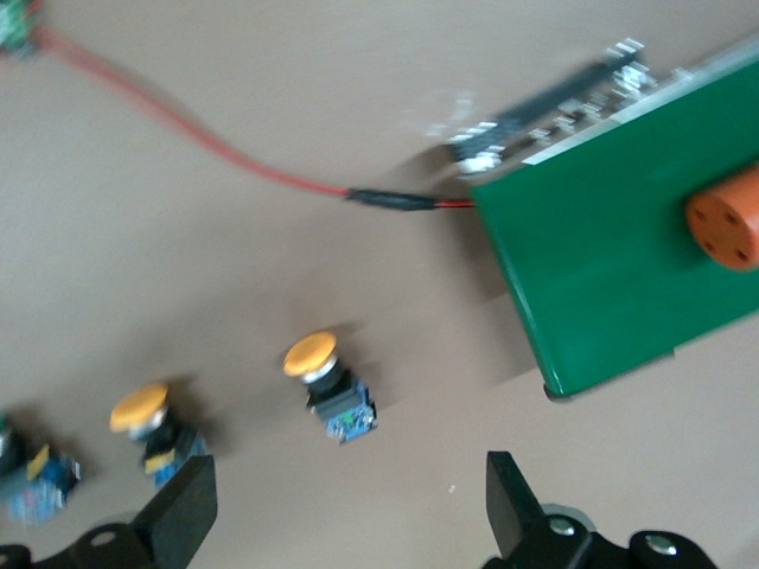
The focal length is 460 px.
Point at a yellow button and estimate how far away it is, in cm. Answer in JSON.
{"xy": [312, 352], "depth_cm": 31.3}
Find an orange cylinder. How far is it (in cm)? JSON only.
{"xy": [724, 213], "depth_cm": 23.1}
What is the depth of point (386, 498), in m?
0.40
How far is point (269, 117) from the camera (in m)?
0.28
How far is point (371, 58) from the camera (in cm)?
27.5
